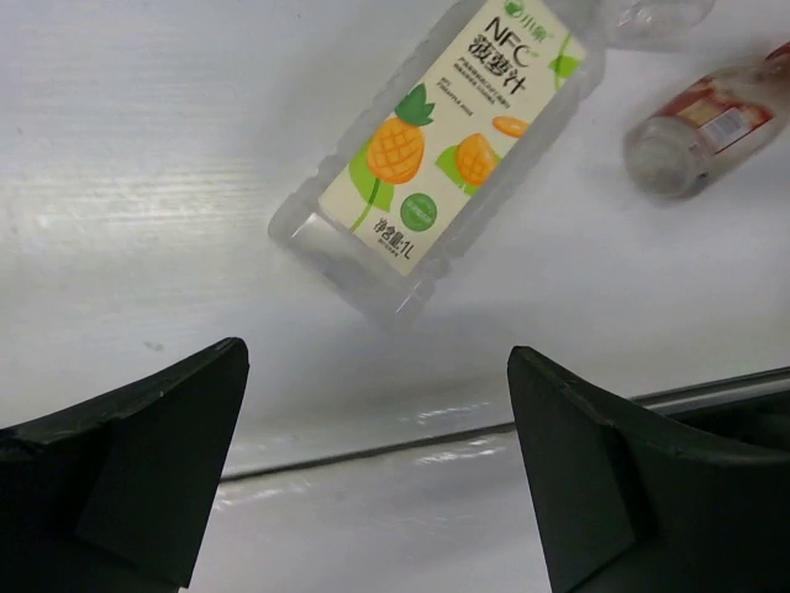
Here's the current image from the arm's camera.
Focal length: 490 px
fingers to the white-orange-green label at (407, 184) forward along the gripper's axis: 0.09 m.
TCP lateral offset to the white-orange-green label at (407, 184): 0.01 m right.
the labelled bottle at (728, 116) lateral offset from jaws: 0.20 m right.
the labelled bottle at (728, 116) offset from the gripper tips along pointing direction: 0.19 m.
